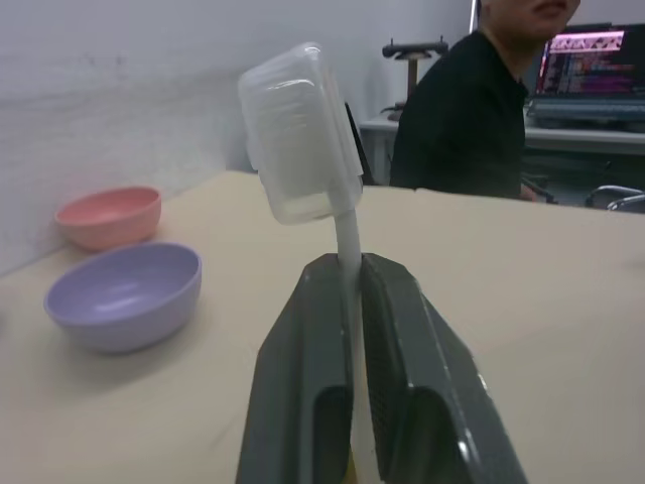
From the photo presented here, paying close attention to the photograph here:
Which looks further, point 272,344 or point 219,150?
point 219,150

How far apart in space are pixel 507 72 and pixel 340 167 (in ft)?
3.146

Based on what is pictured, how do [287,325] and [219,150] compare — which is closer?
[287,325]

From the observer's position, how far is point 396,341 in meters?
0.063

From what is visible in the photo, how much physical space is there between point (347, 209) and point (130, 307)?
0.391 m

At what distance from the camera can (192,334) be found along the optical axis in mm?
380

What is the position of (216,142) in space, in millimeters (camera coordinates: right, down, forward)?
(-226, -215, 843)

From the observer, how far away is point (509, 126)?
900 mm

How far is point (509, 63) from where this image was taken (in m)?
0.888

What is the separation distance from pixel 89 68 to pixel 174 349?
1.602ft

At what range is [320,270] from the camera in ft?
0.301

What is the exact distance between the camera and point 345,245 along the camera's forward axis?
0.337ft

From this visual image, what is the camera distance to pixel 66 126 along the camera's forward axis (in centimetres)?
57.3

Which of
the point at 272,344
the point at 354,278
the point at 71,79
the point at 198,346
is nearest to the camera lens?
the point at 272,344

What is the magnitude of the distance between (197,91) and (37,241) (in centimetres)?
40.4

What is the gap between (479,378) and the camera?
0.062 meters

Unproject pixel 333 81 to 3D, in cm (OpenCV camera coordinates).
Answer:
(0.3, -4.3, 10.5)

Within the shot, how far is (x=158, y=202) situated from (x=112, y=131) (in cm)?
15.1

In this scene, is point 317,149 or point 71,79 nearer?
point 317,149

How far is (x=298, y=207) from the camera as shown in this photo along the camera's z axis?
0.107 metres

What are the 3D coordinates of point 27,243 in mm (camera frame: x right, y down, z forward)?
(-408, 0, 543)

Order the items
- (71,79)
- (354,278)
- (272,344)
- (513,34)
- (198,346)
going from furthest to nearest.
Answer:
1. (513,34)
2. (71,79)
3. (198,346)
4. (354,278)
5. (272,344)
